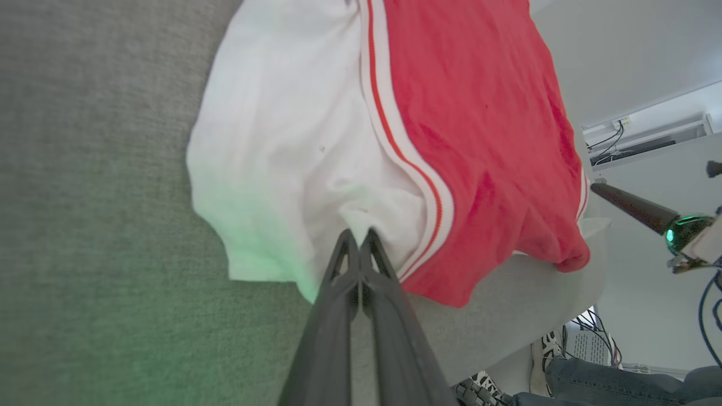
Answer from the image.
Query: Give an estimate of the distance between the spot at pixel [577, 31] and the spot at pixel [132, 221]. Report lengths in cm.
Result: about 114.0 centimeters
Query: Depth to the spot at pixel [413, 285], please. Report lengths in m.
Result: about 0.147 meters
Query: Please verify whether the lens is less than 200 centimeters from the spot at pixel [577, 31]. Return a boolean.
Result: true
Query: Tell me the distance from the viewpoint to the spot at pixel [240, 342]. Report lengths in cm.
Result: about 10.3 centimeters
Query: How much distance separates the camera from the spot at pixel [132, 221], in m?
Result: about 0.086 meters
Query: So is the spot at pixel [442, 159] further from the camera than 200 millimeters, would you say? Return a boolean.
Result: false
